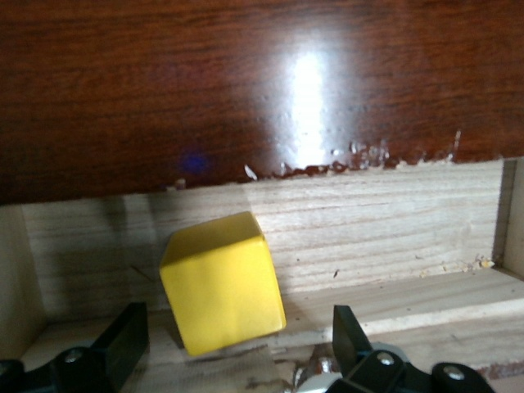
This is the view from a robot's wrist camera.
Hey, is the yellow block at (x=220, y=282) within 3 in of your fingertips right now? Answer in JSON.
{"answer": true}
